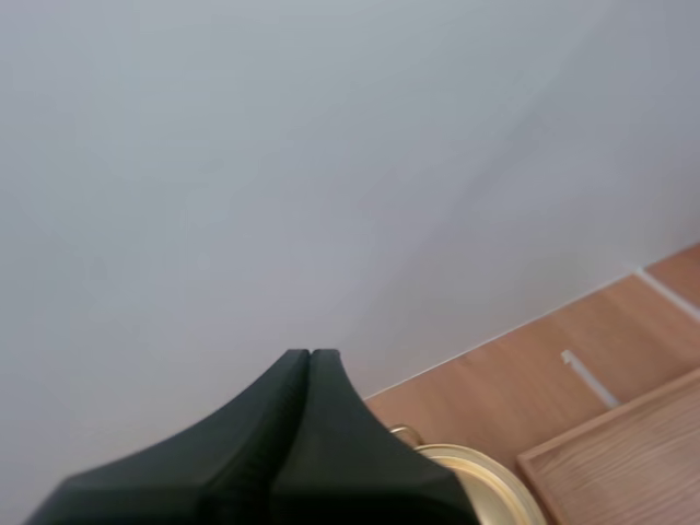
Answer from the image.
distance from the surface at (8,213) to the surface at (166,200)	9.5 centimeters
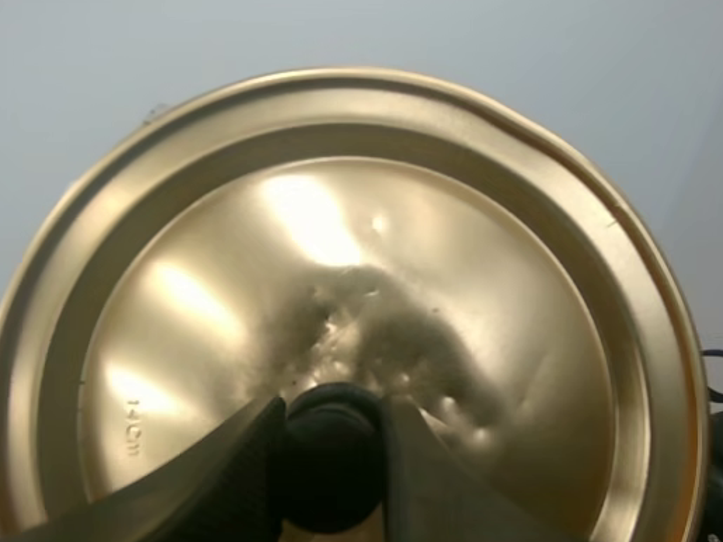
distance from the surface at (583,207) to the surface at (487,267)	2.7 centimeters
